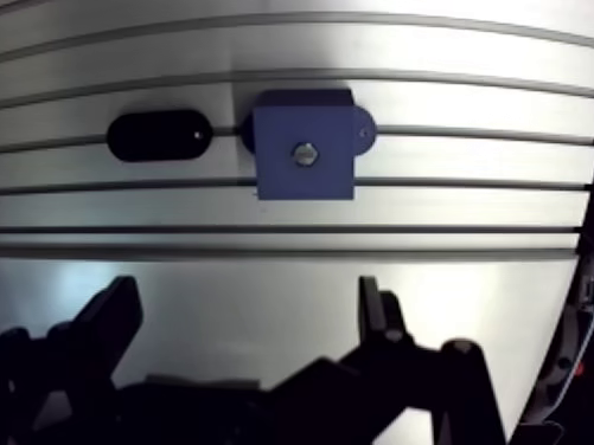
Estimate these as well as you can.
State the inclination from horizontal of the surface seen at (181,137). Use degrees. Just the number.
14
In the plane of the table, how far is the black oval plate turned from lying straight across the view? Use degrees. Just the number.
2
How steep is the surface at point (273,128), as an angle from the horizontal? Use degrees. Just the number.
2
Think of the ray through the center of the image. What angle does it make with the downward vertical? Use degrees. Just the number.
27
